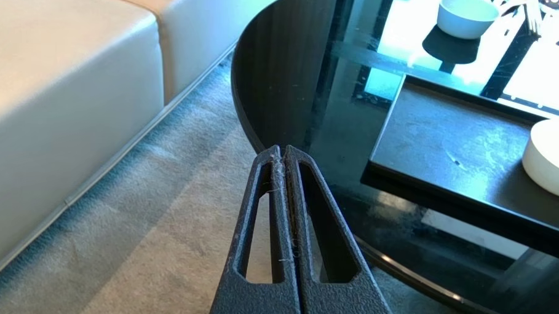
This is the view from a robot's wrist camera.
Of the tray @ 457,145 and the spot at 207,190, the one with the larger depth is the spot at 207,190.
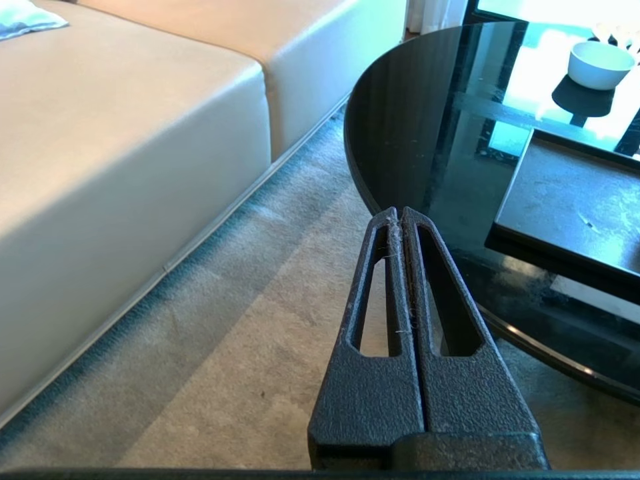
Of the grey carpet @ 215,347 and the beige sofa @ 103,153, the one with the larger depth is the grey carpet.
